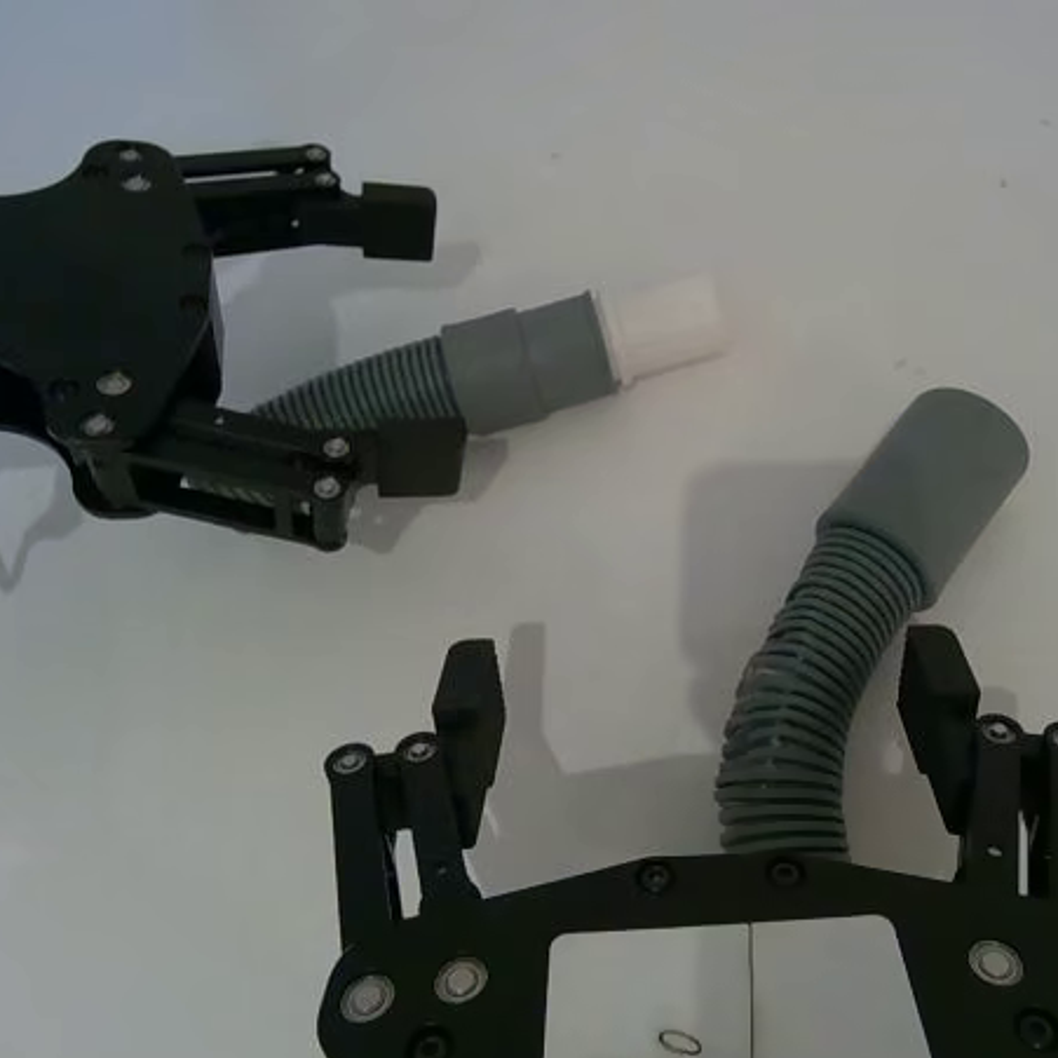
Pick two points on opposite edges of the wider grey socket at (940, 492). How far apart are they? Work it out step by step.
Physical size ≈ 2.5 cm
Edges: (878, 446), (985, 526)
Size in pixels = sqrt((985 - 878)^2 + (526 - 446)^2) = 134 px
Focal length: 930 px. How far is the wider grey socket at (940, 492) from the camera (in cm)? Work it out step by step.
Depth = focal length * physical size / size in pixels = 930 * 2.5 / 134 = 17.4 cm
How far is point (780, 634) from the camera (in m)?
0.158
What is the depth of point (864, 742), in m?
0.170
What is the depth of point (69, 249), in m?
0.170
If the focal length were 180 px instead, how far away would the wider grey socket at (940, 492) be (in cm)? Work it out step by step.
Depth = focal length * physical size / size in pixels = 180 * 2.5 / 134 = 3.4 cm
